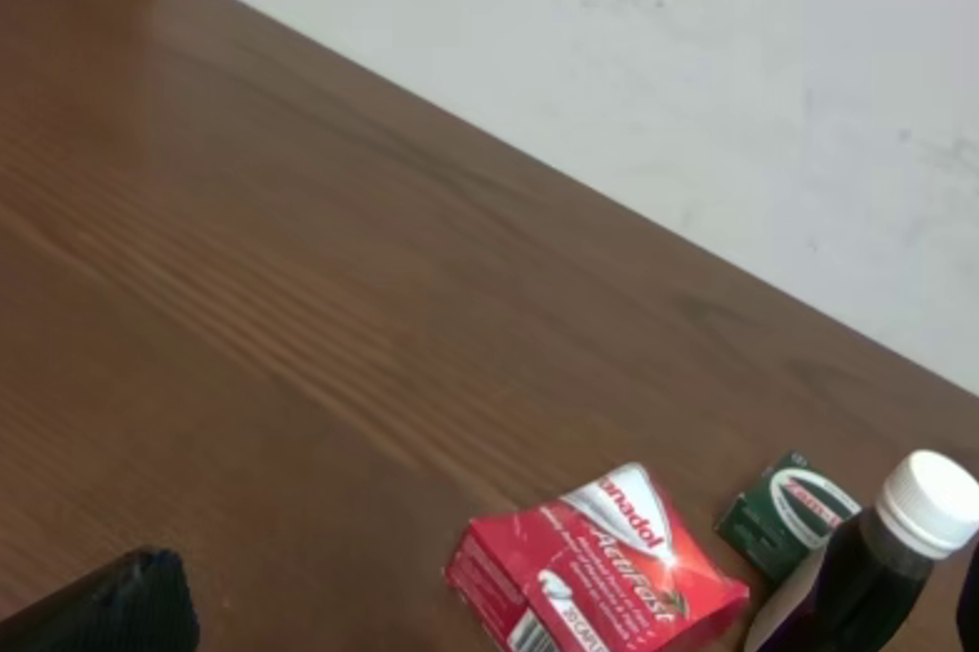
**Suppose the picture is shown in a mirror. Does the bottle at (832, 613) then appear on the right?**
no

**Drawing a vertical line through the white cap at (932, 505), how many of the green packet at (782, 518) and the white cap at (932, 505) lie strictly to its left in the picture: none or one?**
one

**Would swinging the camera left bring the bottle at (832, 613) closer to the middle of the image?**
no

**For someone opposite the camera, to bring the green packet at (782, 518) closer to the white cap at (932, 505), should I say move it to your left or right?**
left

